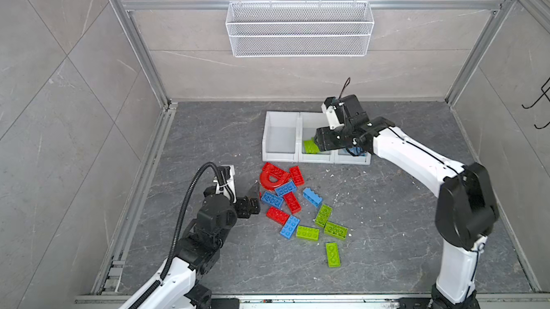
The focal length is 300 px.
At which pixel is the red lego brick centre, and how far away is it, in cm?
(289, 197), 93.6 cm
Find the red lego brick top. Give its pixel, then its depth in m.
(295, 172), 0.999 m
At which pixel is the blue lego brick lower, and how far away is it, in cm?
(288, 228), 88.1 cm
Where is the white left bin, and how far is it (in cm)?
(280, 142), 108.8 cm
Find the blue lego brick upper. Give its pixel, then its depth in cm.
(288, 187), 95.8 cm
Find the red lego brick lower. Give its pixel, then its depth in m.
(278, 215), 0.901 m
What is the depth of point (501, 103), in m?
0.994
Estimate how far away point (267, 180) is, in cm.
99.1
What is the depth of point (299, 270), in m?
0.822
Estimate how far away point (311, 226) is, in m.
0.900
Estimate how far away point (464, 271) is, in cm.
58.0
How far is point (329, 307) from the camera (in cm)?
76.6
